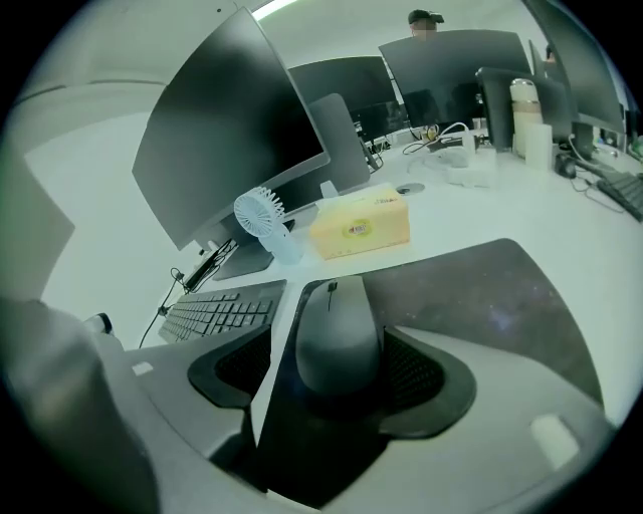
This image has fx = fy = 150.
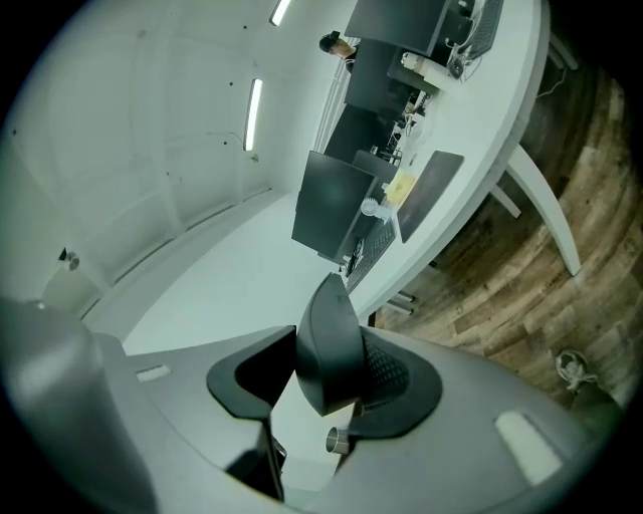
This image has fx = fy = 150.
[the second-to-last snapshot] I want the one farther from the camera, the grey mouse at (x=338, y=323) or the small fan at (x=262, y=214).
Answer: The small fan
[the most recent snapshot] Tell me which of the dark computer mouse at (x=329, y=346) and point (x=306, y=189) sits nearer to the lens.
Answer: The dark computer mouse at (x=329, y=346)
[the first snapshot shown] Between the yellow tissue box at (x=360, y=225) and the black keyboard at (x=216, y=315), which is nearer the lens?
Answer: The yellow tissue box
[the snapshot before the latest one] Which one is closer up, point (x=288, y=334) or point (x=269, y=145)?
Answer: Point (x=288, y=334)
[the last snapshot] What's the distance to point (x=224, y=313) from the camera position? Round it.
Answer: 139 centimeters
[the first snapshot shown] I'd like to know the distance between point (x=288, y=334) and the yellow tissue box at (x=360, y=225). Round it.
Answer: 14 centimeters
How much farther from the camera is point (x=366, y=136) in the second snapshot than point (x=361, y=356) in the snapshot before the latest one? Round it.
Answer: 75 centimeters
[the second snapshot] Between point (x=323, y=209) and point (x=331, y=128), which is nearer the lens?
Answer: Point (x=323, y=209)
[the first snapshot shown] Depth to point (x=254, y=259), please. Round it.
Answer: 31 centimeters
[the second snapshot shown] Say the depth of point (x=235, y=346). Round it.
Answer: 6 centimeters
